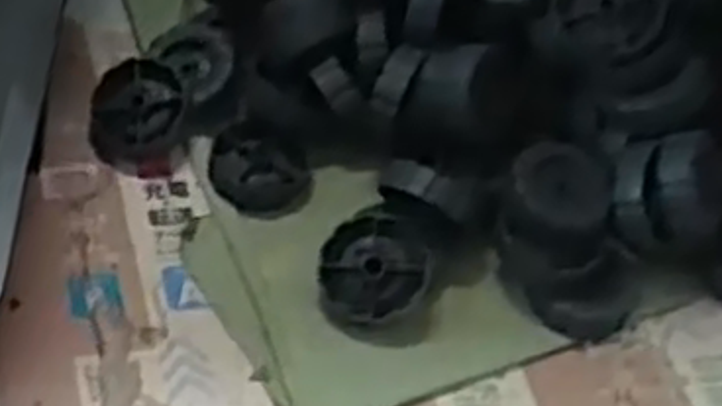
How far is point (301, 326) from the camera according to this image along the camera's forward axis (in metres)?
0.49

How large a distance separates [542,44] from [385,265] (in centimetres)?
11.3

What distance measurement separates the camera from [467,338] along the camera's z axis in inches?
19.60

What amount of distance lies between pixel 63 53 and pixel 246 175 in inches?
4.10

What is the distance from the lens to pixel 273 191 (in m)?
0.52

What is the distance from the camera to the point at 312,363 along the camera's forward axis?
0.48 metres

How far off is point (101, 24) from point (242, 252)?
133 millimetres

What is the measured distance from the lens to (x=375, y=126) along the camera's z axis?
0.51 m

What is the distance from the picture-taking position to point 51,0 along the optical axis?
42.1cm

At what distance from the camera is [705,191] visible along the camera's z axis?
0.52m

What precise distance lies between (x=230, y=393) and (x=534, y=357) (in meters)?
0.12

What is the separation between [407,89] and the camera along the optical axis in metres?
0.51

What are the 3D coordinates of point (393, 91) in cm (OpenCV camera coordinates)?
(1.2, -4.2, 51.0)

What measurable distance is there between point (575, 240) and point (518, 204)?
2.5cm

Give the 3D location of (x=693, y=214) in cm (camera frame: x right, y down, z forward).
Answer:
(11.9, 0.5, 50.4)

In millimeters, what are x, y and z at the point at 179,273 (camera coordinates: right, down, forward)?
(-68, 26, 491)

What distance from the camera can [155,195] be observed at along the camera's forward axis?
513 mm

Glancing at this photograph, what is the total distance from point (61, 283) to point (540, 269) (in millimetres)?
176
